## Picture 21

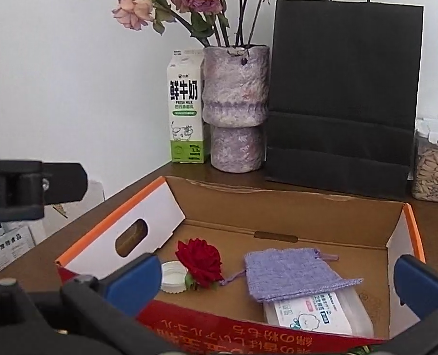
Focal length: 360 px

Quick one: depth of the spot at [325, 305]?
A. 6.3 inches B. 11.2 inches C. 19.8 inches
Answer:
B. 11.2 inches
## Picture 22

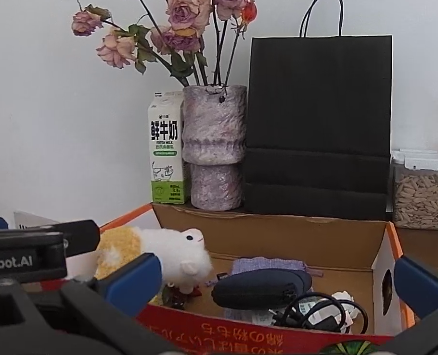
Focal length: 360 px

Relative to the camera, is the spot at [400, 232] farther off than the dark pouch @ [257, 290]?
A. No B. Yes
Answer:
B. Yes
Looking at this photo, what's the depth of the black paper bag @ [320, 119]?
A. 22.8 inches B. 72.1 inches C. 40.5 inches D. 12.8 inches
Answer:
A. 22.8 inches
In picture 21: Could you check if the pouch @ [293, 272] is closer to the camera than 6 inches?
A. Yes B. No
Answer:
B. No
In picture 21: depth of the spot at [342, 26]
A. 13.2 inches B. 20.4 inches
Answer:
B. 20.4 inches
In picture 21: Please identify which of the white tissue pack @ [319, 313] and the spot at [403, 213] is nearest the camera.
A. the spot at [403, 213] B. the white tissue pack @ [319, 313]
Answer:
B. the white tissue pack @ [319, 313]
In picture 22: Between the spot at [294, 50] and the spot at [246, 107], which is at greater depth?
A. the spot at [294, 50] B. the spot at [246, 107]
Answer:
B. the spot at [246, 107]
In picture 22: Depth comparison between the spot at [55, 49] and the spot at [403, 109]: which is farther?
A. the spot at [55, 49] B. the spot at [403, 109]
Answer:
A. the spot at [55, 49]
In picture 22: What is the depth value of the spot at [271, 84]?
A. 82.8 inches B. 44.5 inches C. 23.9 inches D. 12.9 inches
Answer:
C. 23.9 inches
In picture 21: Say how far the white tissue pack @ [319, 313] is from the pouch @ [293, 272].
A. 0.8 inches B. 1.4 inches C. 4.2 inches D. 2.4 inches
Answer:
C. 4.2 inches
